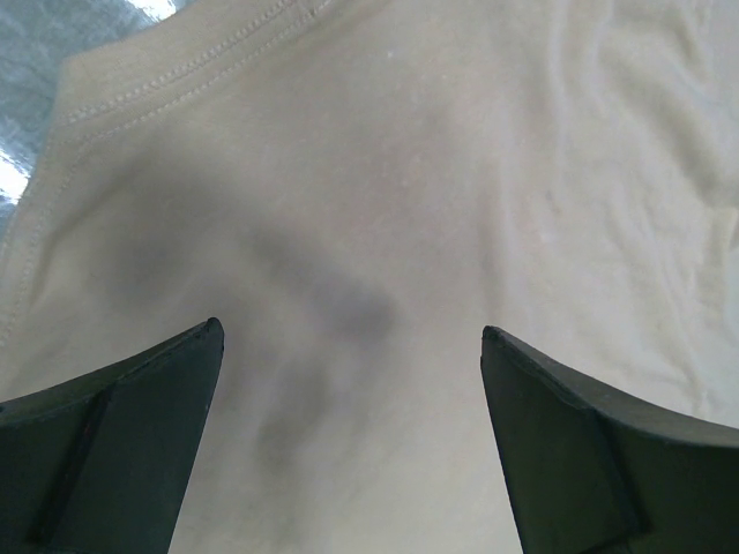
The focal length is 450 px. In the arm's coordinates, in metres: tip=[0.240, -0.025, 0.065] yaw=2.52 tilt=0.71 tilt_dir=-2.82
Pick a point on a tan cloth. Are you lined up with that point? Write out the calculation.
Tan cloth: at (365, 181)
Spot straight below the gripper: (298, 284)
Gap right in the picture ≈ 0.031 m
Gap up in the picture ≈ 0.042 m
Picture right, in the arm's axes = (cos(yaw), sin(yaw)) = (cos(2.52), sin(2.52)) = (-0.813, 0.582)
Picture up, in the arm's axes = (-sin(yaw), cos(yaw)) = (-0.582, -0.813)
Move = gap right * picture right + gap up * picture up = 0.031 * (-0.813, 0.582) + 0.042 * (-0.582, -0.813) = (-0.050, -0.016) m
New position = tip + move = (0.240, -0.025) + (-0.050, -0.016) = (0.190, -0.041) m
Length of the move = sqrt((-0.050)^2 + (-0.016)^2) = 0.052 m
Lined up (within 0.02 m)? 0.052 >= 0.02, so no
